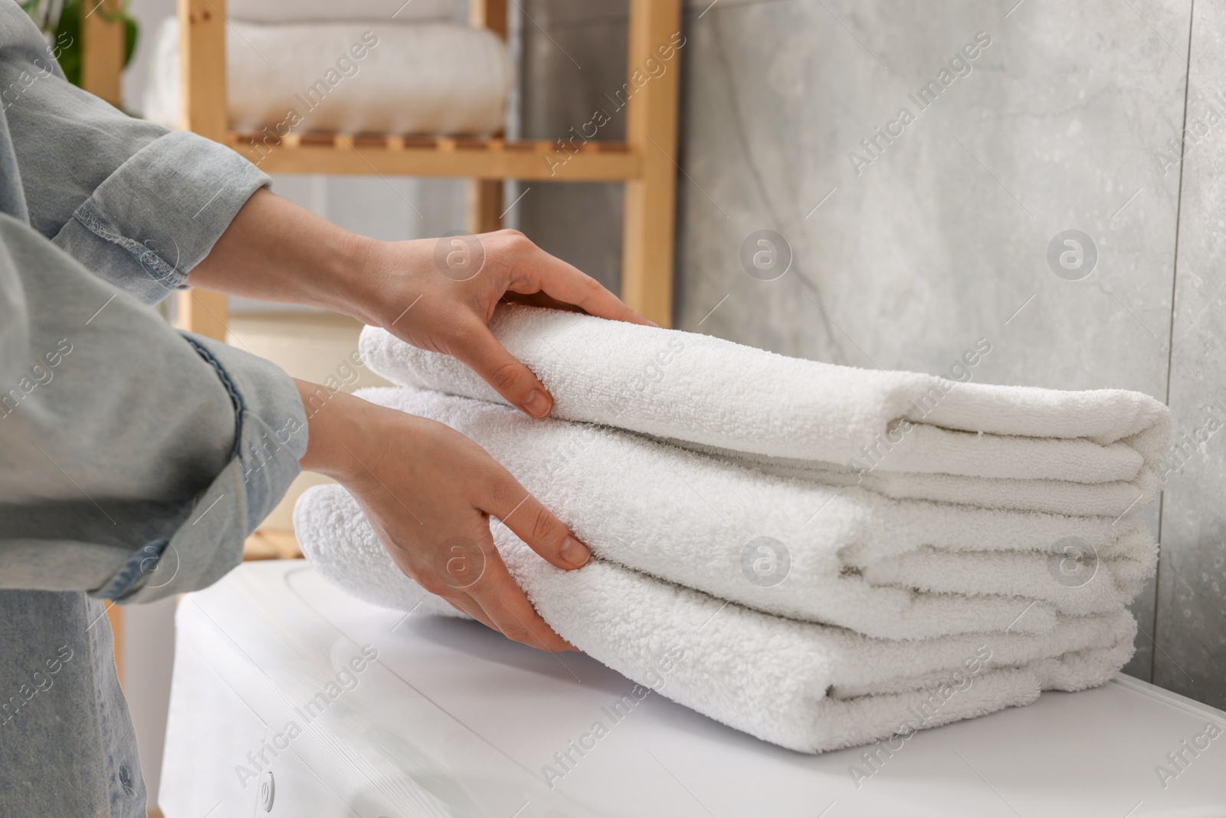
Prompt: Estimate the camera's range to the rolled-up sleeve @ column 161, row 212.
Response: Roughly 0.871 m

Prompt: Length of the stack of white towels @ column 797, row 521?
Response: Roughly 0.388 m

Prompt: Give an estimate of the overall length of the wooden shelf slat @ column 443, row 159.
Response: Roughly 0.321 m

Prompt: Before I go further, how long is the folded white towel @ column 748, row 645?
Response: Roughly 0.378 m

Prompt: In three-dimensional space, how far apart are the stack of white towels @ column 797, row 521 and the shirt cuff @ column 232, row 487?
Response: Roughly 0.241 m

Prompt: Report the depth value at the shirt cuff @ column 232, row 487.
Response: Roughly 0.690 m

